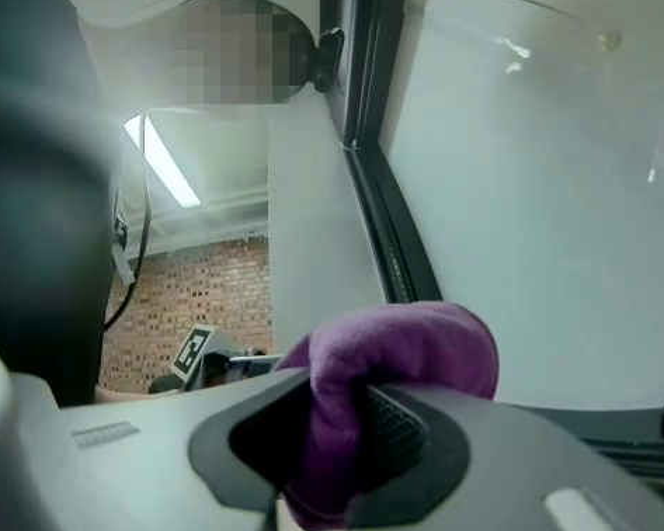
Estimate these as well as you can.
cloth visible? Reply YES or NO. YES.
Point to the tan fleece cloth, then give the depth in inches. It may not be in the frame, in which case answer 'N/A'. N/A
